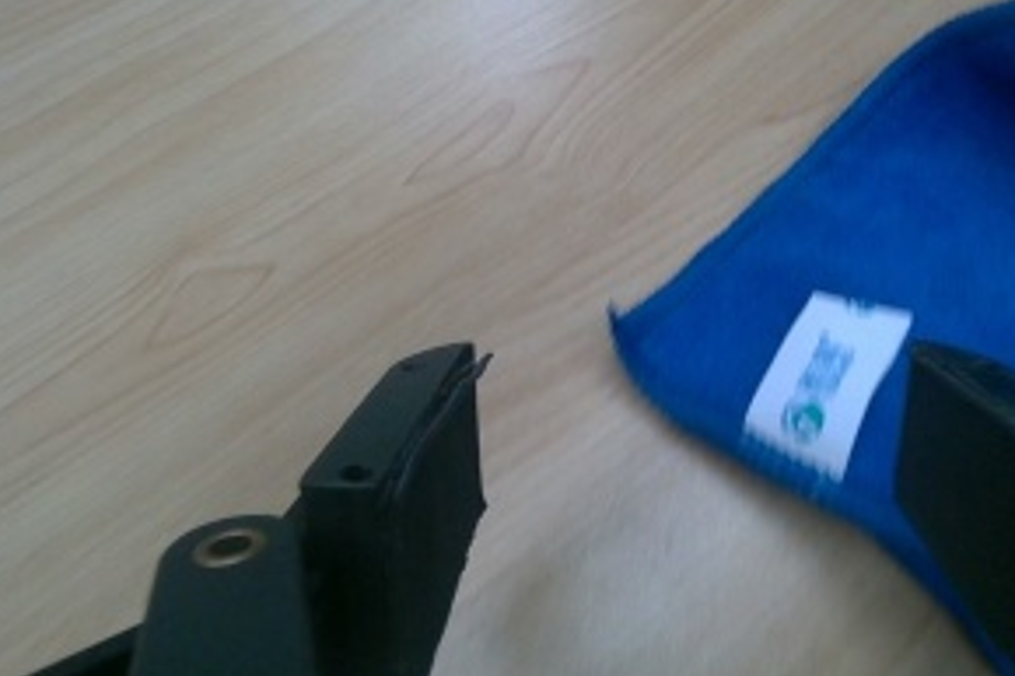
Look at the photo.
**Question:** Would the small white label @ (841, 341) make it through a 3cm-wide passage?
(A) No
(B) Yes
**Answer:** B

